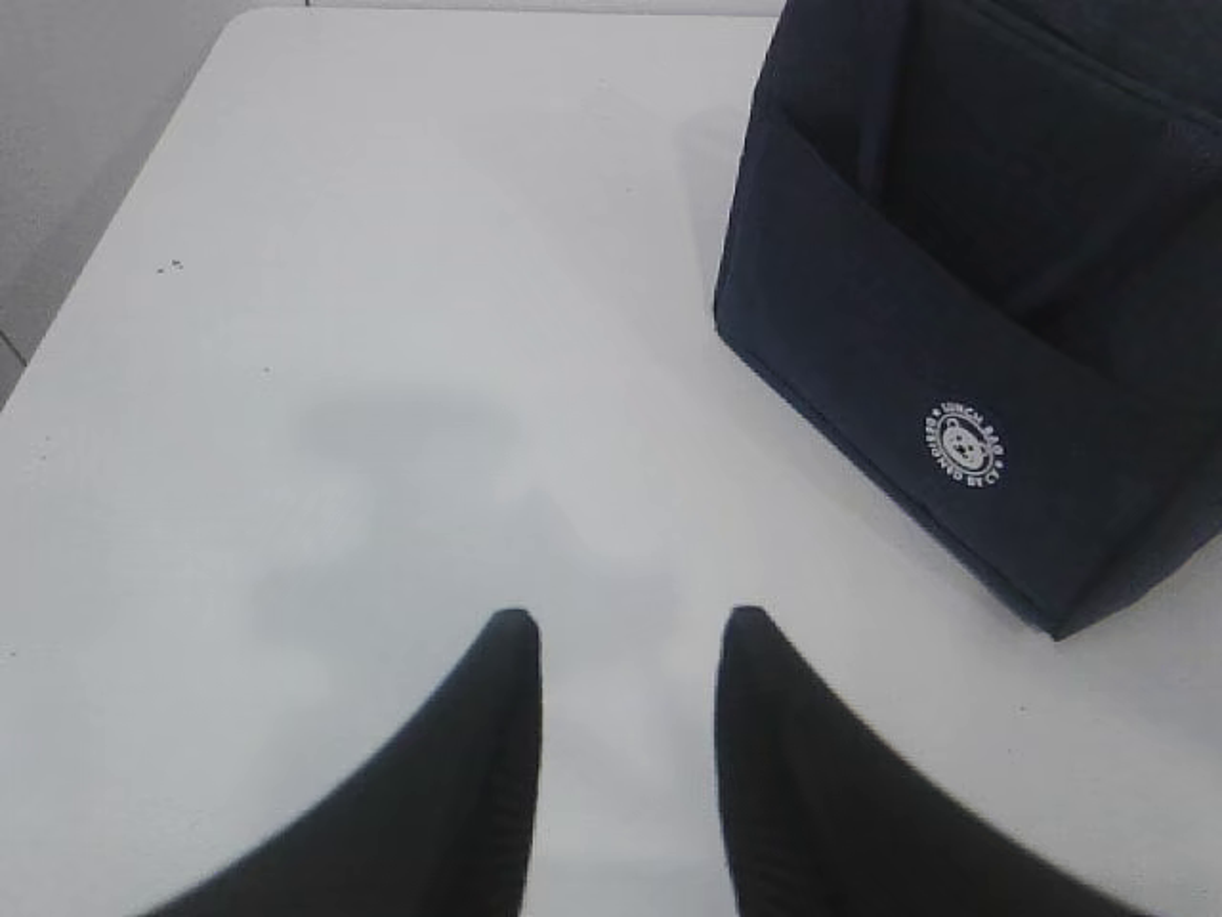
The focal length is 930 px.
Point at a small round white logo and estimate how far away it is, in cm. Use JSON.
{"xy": [970, 440], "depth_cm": 24.4}
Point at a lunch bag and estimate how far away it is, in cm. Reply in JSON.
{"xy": [995, 287], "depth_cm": 22.4}
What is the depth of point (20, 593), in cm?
26.2
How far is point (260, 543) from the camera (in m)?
0.28
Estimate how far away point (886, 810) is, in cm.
7.4
